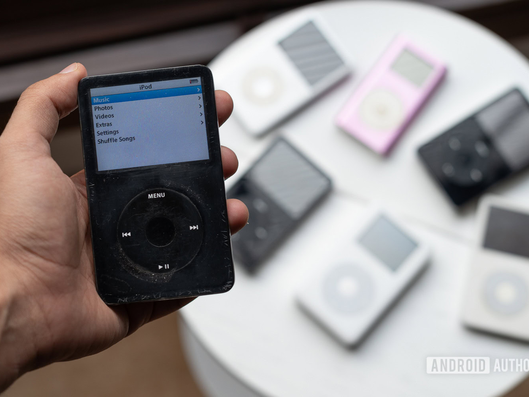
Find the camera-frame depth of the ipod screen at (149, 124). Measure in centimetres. around 32 cm
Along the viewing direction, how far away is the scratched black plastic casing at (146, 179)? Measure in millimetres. around 314 mm
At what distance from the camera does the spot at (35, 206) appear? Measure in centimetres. around 29 cm
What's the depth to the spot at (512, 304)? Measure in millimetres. around 372 mm
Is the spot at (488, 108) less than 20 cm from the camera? no
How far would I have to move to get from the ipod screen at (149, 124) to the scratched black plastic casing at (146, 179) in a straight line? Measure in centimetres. around 3 cm
